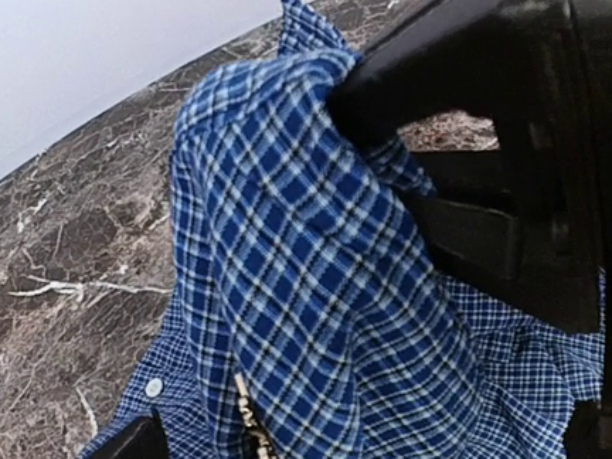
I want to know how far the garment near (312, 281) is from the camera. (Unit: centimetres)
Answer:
8.1 cm
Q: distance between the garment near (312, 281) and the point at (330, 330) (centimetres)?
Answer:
0.9 cm
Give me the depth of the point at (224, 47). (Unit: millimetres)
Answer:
549 mm
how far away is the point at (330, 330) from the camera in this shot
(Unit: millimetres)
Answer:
81 mm
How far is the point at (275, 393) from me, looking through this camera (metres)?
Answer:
0.087 m
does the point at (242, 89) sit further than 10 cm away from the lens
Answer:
no
